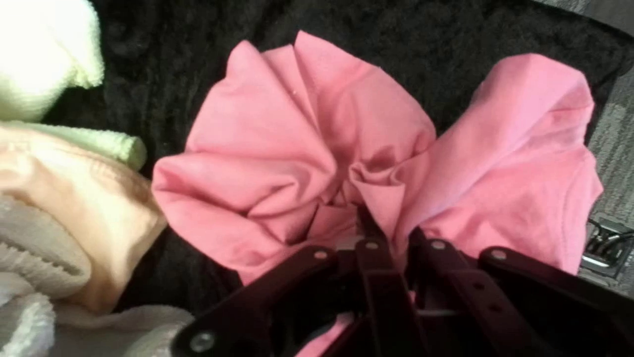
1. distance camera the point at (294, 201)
14.8cm, roughly.
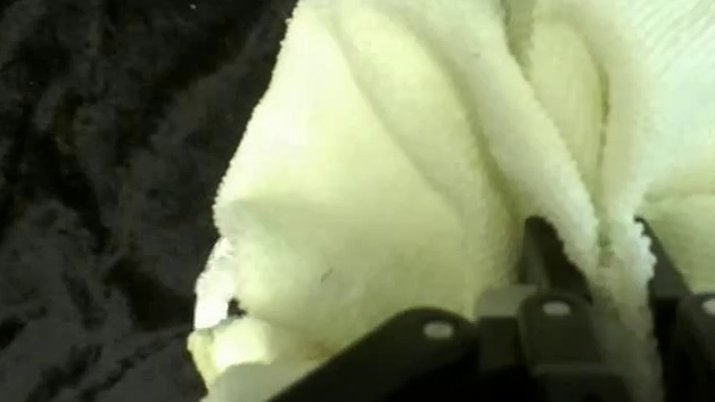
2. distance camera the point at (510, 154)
14.2cm, roughly.
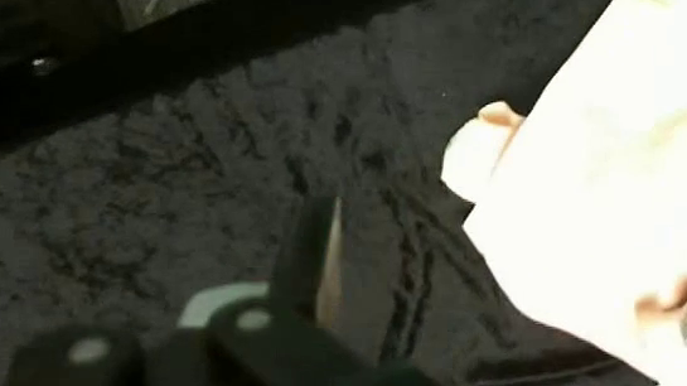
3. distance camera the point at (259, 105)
61.3cm, roughly.
